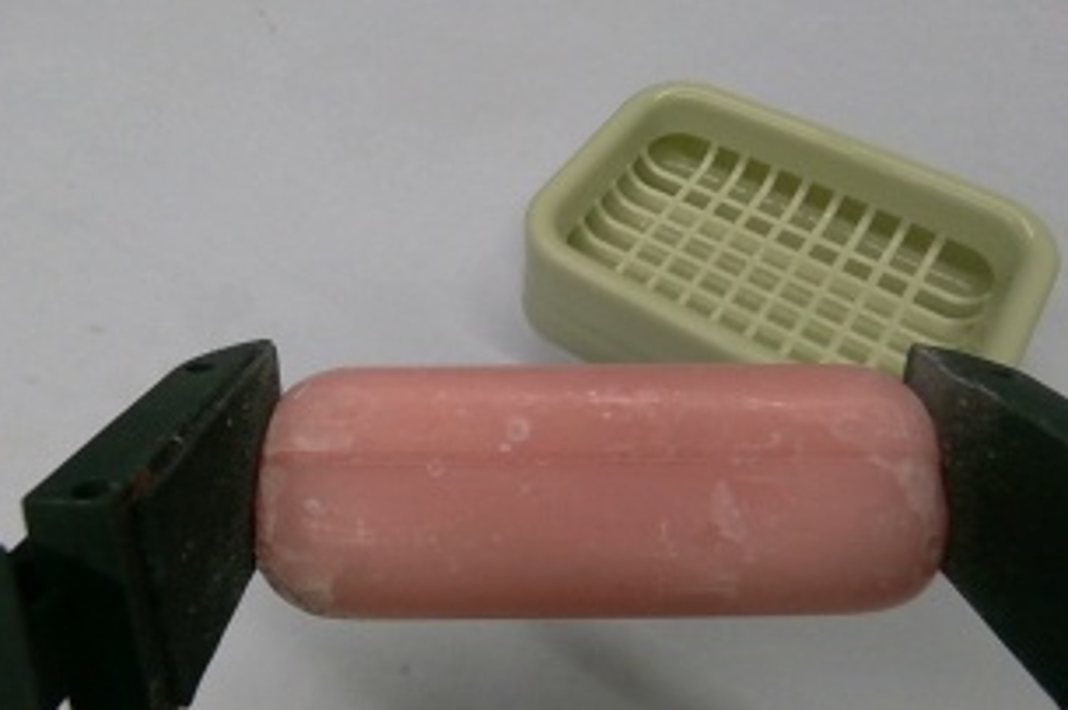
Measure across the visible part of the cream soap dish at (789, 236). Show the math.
Real size ≈ 13.2 cm
Edges: (525, 219), (1050, 238)
Size in pixels = √((1050 − 525)² + (238 − 219)²) = 525 px
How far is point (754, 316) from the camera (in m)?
0.20
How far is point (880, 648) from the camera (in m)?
0.17
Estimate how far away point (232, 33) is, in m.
0.31
